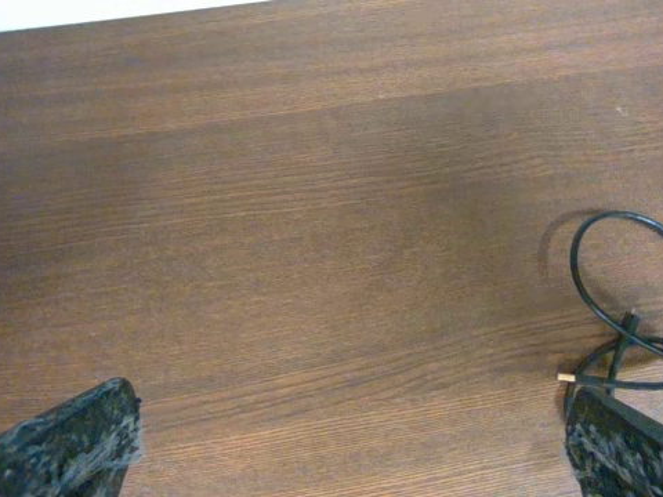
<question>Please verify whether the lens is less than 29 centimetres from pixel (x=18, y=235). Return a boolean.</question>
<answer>false</answer>
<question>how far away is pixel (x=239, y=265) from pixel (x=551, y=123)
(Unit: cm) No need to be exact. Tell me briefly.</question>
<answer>That's roughly 33 centimetres.</answer>
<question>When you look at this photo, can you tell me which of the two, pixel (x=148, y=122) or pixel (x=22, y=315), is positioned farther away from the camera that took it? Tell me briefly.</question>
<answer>Pixel (x=148, y=122), it's more distant.</answer>
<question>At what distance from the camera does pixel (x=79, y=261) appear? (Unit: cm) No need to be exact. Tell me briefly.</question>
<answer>40 centimetres from the camera.</answer>
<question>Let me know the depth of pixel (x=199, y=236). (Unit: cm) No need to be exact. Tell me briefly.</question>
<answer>Somewhere near 40 centimetres.</answer>
